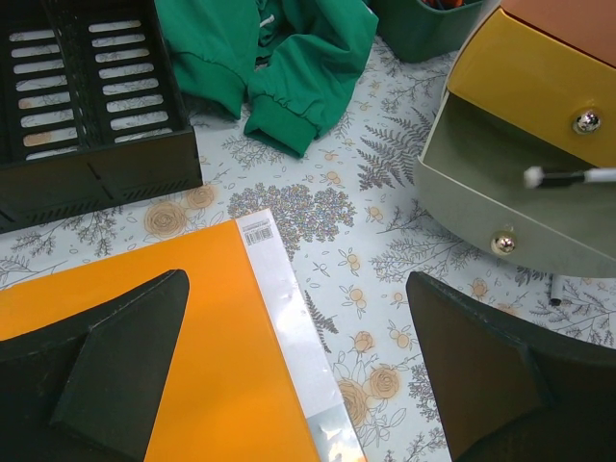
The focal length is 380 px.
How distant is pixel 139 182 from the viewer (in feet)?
1.11

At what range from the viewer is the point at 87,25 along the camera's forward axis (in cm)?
43.3

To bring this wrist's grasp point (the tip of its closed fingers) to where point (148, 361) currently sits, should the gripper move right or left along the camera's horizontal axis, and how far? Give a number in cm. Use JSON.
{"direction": "left", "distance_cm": 4.4}

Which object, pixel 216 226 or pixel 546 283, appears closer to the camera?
pixel 216 226

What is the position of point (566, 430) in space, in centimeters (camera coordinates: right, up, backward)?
(4.5, -3.3, -6.3)

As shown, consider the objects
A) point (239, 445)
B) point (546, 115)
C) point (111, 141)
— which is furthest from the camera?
point (111, 141)

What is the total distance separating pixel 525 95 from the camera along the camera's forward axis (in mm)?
320

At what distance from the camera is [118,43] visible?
431 millimetres

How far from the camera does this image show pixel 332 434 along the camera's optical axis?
300 millimetres

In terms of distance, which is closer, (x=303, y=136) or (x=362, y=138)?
(x=303, y=136)

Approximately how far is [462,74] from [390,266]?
18.9cm

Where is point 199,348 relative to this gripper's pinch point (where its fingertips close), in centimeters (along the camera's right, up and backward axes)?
(-8.2, -7.7, -16.4)

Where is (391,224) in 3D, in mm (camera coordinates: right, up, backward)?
(96, 10, -400)

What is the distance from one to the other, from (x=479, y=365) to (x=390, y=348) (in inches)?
10.70

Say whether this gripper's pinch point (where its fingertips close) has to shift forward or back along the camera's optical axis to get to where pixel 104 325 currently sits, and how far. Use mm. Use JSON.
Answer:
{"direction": "back", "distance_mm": 60}

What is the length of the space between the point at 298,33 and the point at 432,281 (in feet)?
1.34

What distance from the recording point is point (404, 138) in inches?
17.61

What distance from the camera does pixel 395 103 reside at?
466 mm

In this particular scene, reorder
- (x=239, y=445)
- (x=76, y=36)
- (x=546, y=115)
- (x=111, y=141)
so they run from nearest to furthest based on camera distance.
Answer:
(x=239, y=445)
(x=546, y=115)
(x=111, y=141)
(x=76, y=36)

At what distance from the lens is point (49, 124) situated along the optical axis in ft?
1.24

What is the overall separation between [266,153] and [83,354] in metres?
0.35

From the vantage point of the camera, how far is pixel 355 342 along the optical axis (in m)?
0.35

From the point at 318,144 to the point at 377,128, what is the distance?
79mm

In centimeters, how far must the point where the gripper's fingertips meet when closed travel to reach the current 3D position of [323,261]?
22.5

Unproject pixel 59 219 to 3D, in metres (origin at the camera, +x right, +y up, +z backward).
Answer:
(-0.225, 0.014, -0.348)

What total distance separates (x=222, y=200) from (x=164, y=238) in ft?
0.22

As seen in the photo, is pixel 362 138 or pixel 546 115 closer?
pixel 546 115
